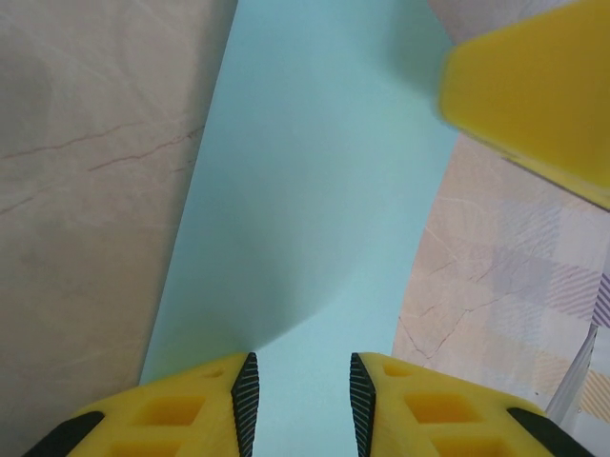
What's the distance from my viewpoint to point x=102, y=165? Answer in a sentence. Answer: Point x=102, y=165 is at a depth of 61mm.
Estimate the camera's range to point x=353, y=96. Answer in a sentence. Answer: Seen from the camera, point x=353, y=96 lies at a depth of 93mm.
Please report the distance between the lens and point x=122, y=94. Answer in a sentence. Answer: The distance from the camera to point x=122, y=94 is 61mm.
